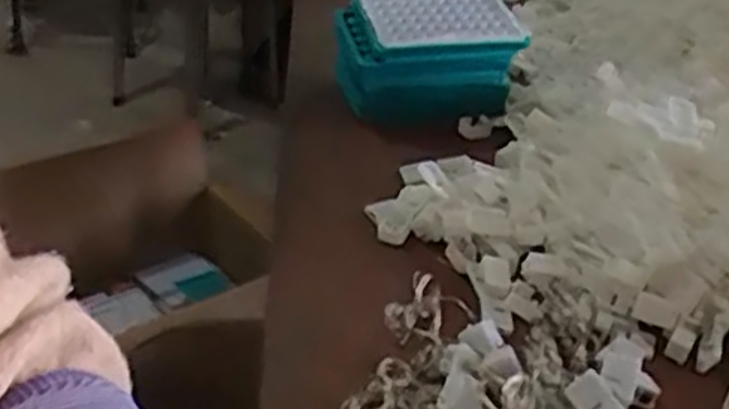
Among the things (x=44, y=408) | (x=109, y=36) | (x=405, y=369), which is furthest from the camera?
(x=109, y=36)

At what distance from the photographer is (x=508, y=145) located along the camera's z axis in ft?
2.386

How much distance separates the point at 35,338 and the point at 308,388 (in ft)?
0.632

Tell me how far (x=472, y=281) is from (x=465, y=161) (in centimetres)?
13.0

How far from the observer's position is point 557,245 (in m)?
0.601

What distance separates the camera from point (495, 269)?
22.98 inches

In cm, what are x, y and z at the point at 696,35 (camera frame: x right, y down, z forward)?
(33.4, -17.0, 89.0)

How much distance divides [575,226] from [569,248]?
0.018 metres

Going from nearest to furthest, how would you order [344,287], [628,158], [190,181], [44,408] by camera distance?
[44,408], [344,287], [628,158], [190,181]

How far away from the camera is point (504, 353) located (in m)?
0.498

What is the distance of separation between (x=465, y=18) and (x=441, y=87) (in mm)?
64

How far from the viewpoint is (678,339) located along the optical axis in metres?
0.548

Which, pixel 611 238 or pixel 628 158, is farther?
pixel 628 158

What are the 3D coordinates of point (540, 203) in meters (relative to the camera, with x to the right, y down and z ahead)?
(0.123, -0.001, 0.625)

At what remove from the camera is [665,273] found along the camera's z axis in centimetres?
54.4

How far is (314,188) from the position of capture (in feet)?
2.282

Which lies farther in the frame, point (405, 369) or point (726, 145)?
point (726, 145)

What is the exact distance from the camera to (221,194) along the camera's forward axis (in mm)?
1780

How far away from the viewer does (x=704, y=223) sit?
605mm

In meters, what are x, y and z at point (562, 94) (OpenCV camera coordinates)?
(0.185, -0.102, 0.830)

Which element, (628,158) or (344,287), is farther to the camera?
(628,158)

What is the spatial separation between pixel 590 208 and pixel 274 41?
1.974 meters

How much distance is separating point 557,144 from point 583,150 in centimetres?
2.8
